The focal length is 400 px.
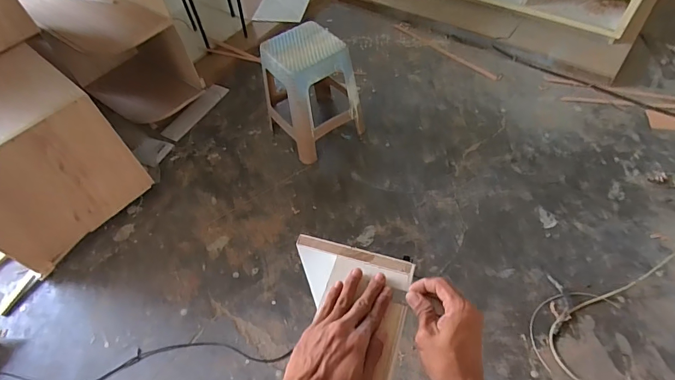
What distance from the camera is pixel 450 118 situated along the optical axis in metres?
1.823

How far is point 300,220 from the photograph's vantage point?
156.8 centimetres

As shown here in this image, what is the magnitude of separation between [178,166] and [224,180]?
22.8cm

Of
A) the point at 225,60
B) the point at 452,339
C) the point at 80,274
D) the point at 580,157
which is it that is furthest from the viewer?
the point at 225,60

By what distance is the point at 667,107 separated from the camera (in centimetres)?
175.1

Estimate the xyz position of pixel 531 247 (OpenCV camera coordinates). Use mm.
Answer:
(714, 210, 1461)

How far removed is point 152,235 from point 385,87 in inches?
48.48

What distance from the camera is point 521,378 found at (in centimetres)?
121.2

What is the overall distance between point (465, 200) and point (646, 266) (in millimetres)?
622

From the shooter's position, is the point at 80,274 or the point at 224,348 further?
the point at 80,274

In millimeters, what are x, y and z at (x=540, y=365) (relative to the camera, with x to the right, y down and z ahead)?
(623, 538, 1217)

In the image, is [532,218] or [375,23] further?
[375,23]

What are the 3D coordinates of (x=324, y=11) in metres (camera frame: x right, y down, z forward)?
(-0.075, -1.004, 2.230)

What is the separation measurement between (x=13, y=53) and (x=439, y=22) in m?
1.907

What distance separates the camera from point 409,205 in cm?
159.3

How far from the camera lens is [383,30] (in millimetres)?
2203

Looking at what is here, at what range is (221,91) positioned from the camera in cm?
195.8

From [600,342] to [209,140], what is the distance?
168.9 cm

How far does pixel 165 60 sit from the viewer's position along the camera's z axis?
1802 mm

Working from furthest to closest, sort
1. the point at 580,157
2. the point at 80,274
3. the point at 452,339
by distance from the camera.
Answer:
the point at 580,157 → the point at 80,274 → the point at 452,339

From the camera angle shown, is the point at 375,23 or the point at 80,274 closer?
the point at 80,274

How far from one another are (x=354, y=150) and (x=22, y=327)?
1.398 metres

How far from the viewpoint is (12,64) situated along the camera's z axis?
1.403 metres
